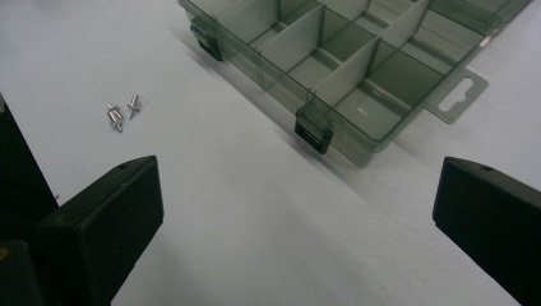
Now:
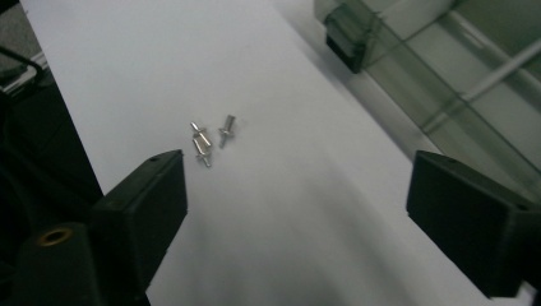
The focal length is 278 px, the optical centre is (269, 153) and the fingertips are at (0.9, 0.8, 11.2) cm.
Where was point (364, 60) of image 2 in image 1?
[220, 51]
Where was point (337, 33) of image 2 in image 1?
[198, 35]
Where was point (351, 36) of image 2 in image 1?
[204, 34]
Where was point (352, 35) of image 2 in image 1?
[204, 33]
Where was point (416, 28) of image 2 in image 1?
[255, 33]
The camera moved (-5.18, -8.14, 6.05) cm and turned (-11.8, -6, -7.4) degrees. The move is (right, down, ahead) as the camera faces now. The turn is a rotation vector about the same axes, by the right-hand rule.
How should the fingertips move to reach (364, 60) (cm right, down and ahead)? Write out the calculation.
In image 1: (220, 51)
Lens distortion: small
With the camera's turn undone = (220, 51) rotated by (11.8, 6, 7.4) degrees = (265, -23)
Shift in x = 265 − 364 = -99 px
Pixels from centre = 265 − 269 = -4 px
Depth = (focal length × move right − pixels from centre × move ahead) ÷ shift = (278 × (-5.18) − (-4) × 6.05) ÷ (-99) = (-1440.04 − (-24.2)) ÷ (-99) = -1415.84 ÷ (-99) = 14.3 cm
Right of the camera = (x − centre x) × depth ÷ focal length = (364 − 269) × 14.3 ÷ 278 = 4.9 cm
Down from the camera = (y − centre y) × depth ÷ focal length = (60 − 153) × 14.3 ÷ 278 = -4.8 cm
From the fingertips = (right, down, depth) − fingertips = (4.9, -4.8, 14.3) − (0.9, 0.8, 11.2) = (4.0, -5.6, 3.1) cm
Would closing now pinch that exact spot? no
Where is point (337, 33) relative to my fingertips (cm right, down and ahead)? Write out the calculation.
In image 1: (198, 35)
Lens distortion: small
With the camera's turn undone = (198, 35) rotated by (11.8, 6, 7.4) degrees = (243, -44)
Shift in x = 243 − 337 = -94 px
Pixels from centre = 243 − 269 = -26 px
Depth = (focal length × move right − pixels from centre × move ahead) ÷ shift = (278 × (-5.18) − (-26) × 6.05) ÷ (-94) = (-1440.04 − (-157.3)) ÷ (-94) = -1282.74 ÷ (-94) = 13.6 cm
Right of the camera = (x − centre x) × depth ÷ focal length = (337 − 269) × 13.6 ÷ 278 = 3.3 cm
Down from the camera = (y − centre y) × depth ÷ focal length = (33 − 153) × 13.6 ÷ 278 = -5.9 cm
From the fingertips = (right, down, depth) − fingertips = (3.3, -5.9, 13.6) − (0.9, 0.8, 11.2) = (2.4, -6.7, 2.4) cm
Would closing now pinch that exact spot? no
